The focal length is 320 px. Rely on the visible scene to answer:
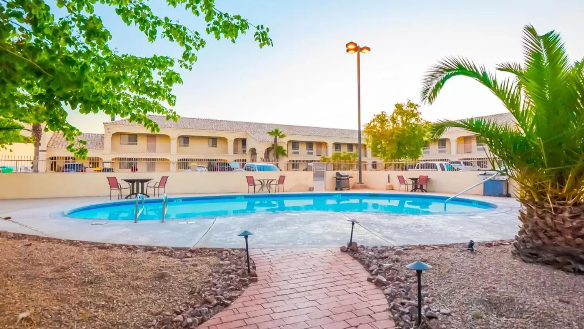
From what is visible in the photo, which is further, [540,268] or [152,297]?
[540,268]

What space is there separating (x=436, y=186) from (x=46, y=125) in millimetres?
15940

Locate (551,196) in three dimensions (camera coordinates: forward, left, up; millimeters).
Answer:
(4023, -3125, -376)

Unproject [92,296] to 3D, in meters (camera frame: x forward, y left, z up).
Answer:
(3.00, 1.90, -1.25)

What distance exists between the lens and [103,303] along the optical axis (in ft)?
9.43

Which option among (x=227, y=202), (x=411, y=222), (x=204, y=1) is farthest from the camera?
(x=227, y=202)

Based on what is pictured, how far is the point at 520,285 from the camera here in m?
3.39

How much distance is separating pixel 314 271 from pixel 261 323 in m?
1.34

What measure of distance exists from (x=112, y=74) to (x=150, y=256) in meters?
2.53

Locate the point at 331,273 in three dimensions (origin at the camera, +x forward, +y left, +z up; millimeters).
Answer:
(3892, -462, -1298)

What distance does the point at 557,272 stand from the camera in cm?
376

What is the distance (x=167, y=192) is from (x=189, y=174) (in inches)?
49.5

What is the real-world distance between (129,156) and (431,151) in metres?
33.3

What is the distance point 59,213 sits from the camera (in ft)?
26.9

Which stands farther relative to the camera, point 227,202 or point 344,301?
point 227,202

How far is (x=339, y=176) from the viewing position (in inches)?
659

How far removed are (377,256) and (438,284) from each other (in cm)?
105

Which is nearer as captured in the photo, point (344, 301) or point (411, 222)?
point (344, 301)

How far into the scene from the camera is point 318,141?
3851cm

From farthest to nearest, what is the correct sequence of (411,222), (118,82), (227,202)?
1. (227,202)
2. (411,222)
3. (118,82)

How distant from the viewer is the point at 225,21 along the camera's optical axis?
3.96 metres

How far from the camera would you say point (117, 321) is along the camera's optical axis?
2.61 metres

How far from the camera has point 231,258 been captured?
4.27 meters
